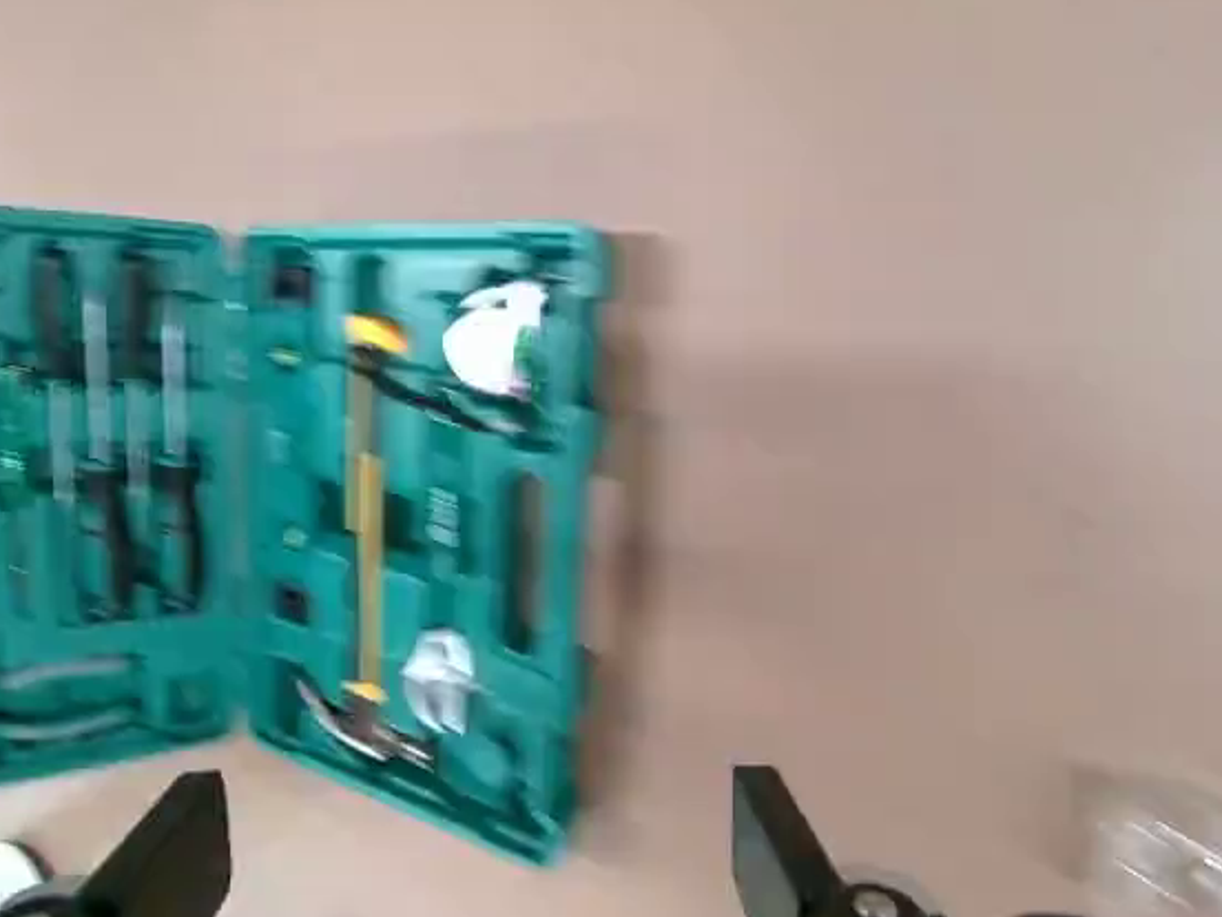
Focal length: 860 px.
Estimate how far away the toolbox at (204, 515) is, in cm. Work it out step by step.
Real size ≈ 34.8 cm
Opposite edges: (196, 740), (216, 231)
Size in the image = √((216 − 196)² + (740 − 231)²) = 509 px
Distance = focal length × real size / size in the image = 860 × 34.8 / 509 = 58.8 cm
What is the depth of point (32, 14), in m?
0.693
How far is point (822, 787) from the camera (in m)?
0.419
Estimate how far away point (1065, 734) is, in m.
0.358
